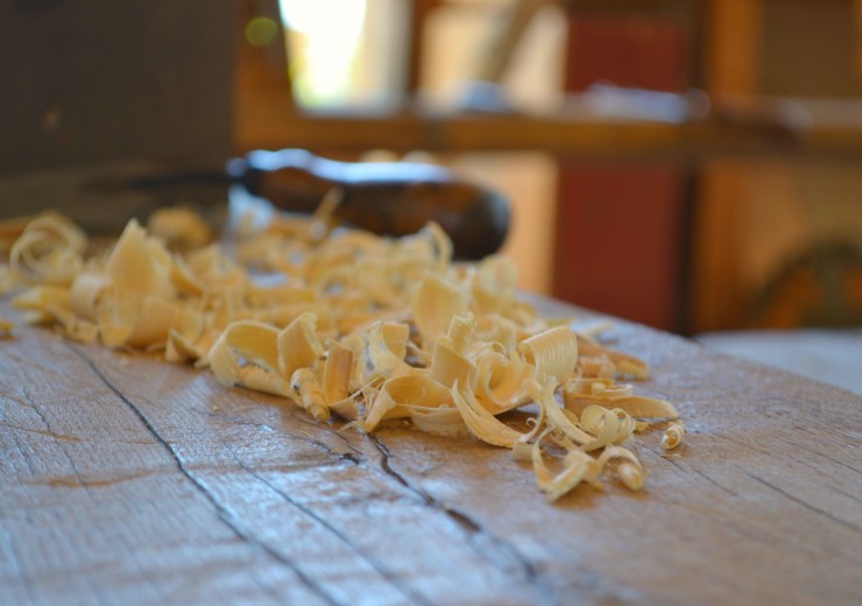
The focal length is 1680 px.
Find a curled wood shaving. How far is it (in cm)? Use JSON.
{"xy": [48, 251], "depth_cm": 66.9}
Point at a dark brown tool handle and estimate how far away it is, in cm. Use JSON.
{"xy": [382, 196], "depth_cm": 71.3}
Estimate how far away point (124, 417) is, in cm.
46.9
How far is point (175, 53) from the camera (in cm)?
74.3
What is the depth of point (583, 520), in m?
0.415
